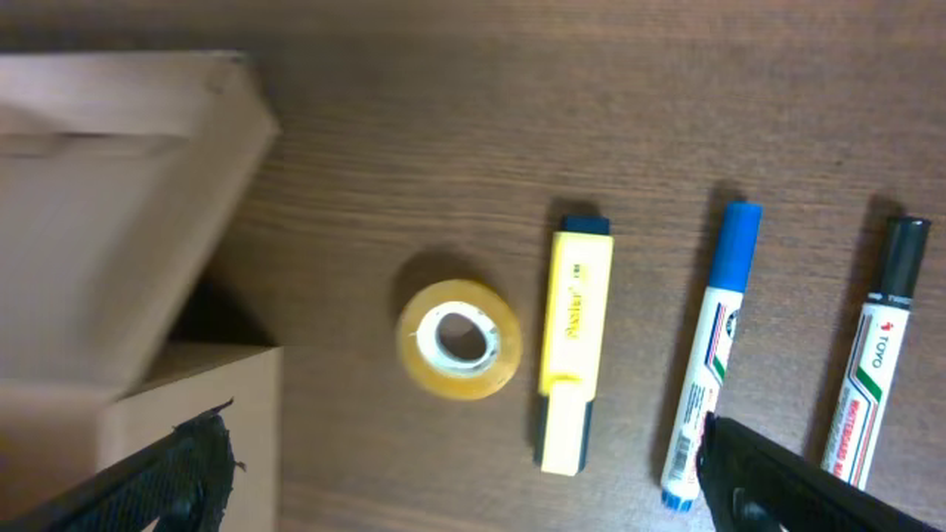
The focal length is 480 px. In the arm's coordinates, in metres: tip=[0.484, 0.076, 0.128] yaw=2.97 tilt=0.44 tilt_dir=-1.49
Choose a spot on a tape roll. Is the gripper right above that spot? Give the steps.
Tape roll: at (464, 379)
Going straight down, the gripper lands at: (501, 339)
Offset right in the picture ≈ -0.016 m
Offset up in the picture ≈ -0.018 m
Picture right, in the arm's axes = (cos(yaw), sin(yaw)) = (cos(2.97), sin(2.97)) = (-0.985, 0.171)
Picture up, in the arm's axes = (-sin(yaw), cos(yaw)) = (-0.171, -0.985)
Move = offset right × picture right + offset up × picture up = -0.016 × (-0.985, 0.171) + (-0.018) × (-0.171, -0.985) = (0.019, 0.015) m
Target = tip + move = (0.484, 0.076) + (0.019, 0.015) = (0.503, 0.091) m
Length of the move = √(0.019² + 0.015²) = 0.024 m
Lined up (within 0.02 m)? 0.024 ≥ 0.02, so no
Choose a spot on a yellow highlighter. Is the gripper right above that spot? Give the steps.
Yellow highlighter: at (583, 243)
Going straight down, the gripper lands at: (501, 339)
Offset right in the picture ≈ 0.036 m
Offset up in the picture ≈ 0.044 m
Picture right, in the arm's axes = (cos(yaw), sin(yaw)) = (cos(2.97), sin(2.97)) = (-0.985, 0.171)
Picture up, in the arm's axes = (-sin(yaw), cos(yaw)) = (-0.171, -0.985)
Move = offset right × picture right + offset up × picture up = 0.036 × (-0.985, 0.171) + 0.044 × (-0.171, -0.985) = (-0.043, -0.037) m
Target = tip + move = (0.484, 0.076) + (-0.043, -0.037) = (0.441, 0.039) m
Length of the move = √((-0.043)² + (-0.037)²) = 0.057 m
Lined up (within 0.02 m)? 0.057 ≥ 0.02, so no
